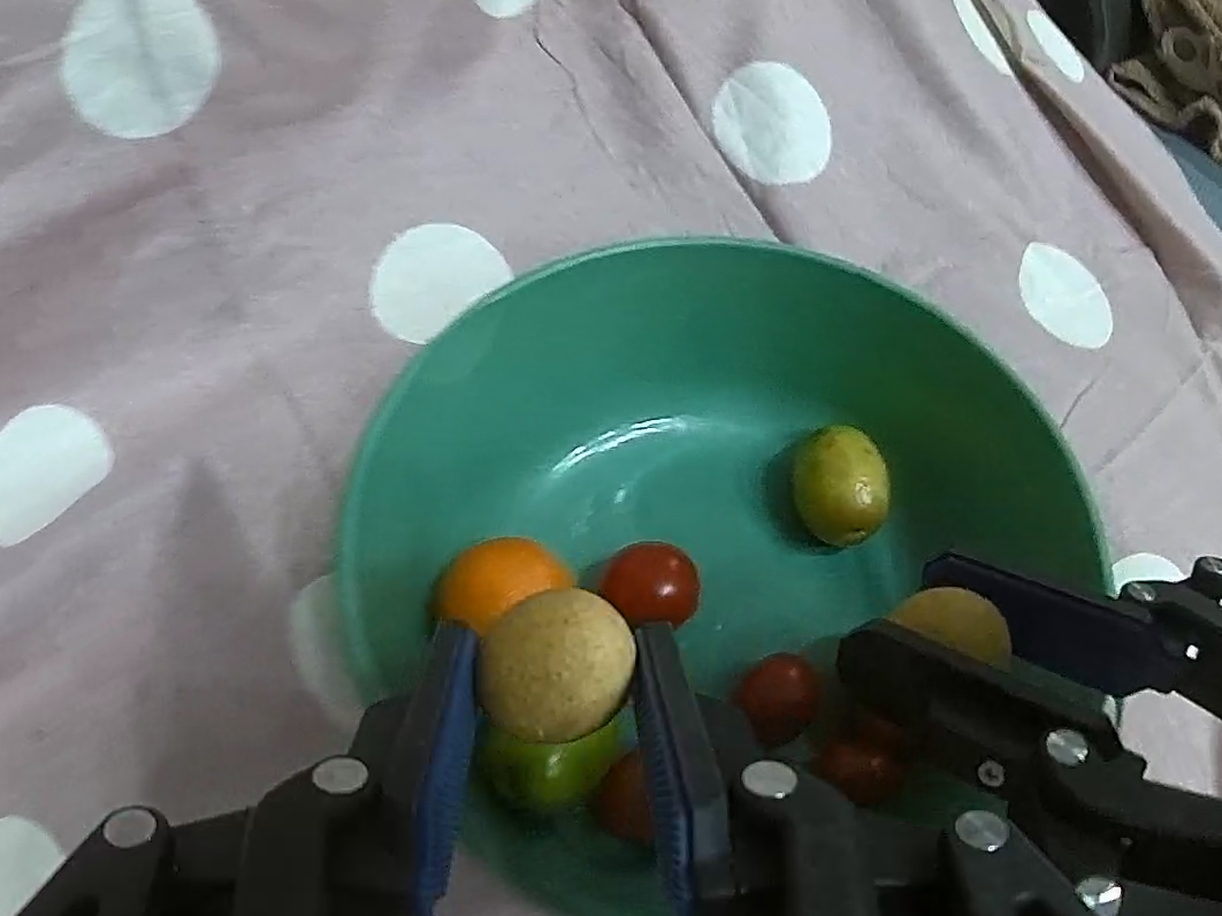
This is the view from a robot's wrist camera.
Operator: To reach the tan speckled fruit at 558,657, which way would the small yellow fruit at 961,620 need to slide across the image, right or left?
Robot: Left
Operator: Is the tan speckled fruit at 558,657 more than 6.1 cm wide? Answer yes or no.
Robot: No
Operator: in the picture, is the tan speckled fruit at 558,657 down or up relative to the green bowl at 634,392?
Robot: Down
Operator: The small yellow fruit at 961,620 is the target. Which way does the green bowl at 634,392 have to move in the image to reach it, right or left?
Robot: Right
